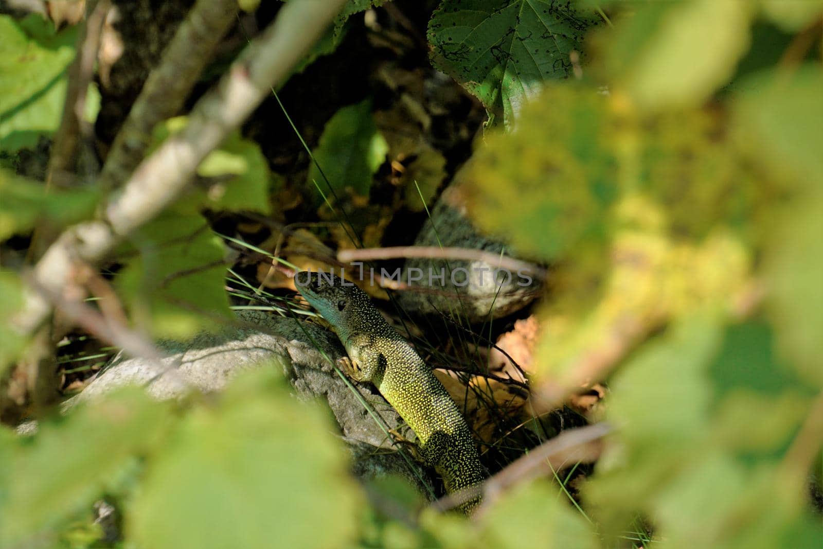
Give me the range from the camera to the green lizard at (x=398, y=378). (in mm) 330
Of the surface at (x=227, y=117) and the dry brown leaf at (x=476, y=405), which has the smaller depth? surface at (x=227, y=117)
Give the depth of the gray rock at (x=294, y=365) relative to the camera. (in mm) 274
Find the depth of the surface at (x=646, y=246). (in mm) 101
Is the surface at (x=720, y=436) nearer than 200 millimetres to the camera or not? Yes
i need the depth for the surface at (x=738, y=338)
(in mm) 95
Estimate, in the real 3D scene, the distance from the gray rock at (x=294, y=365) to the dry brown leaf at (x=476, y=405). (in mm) 90
